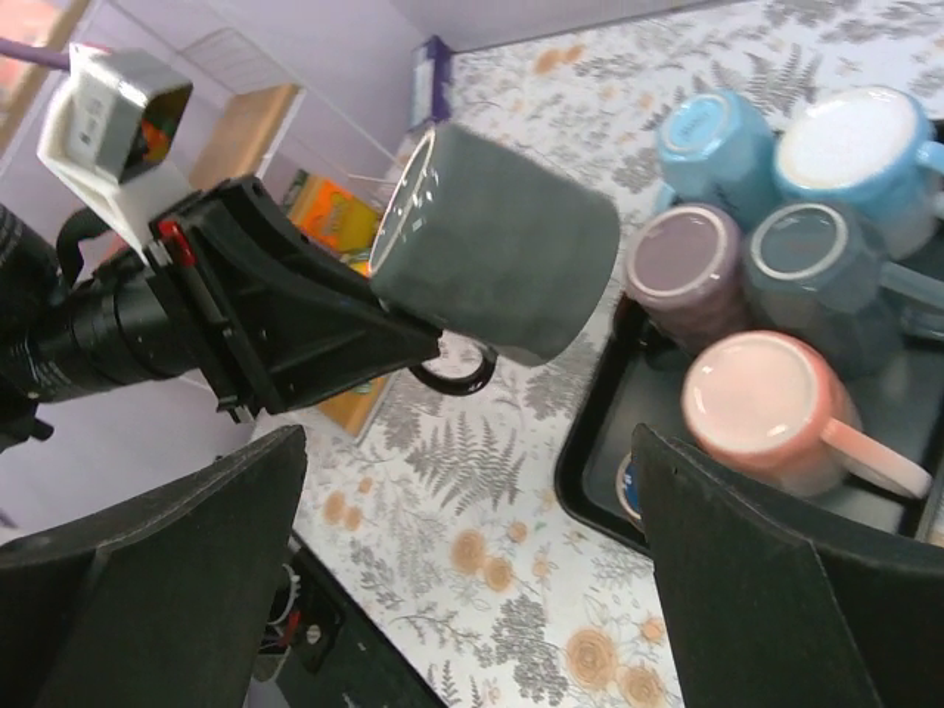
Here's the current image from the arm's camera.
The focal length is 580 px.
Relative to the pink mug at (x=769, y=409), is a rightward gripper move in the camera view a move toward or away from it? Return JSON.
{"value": "toward"}
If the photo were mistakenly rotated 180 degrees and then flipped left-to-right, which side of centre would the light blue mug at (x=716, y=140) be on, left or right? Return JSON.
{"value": "right"}
